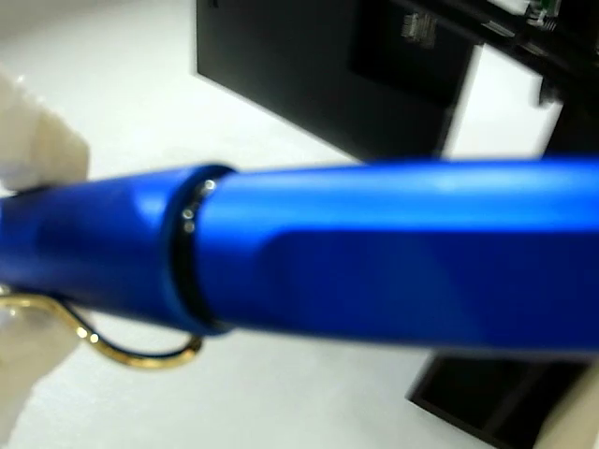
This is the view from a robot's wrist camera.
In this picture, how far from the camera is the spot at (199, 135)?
Roughly 55.0 cm
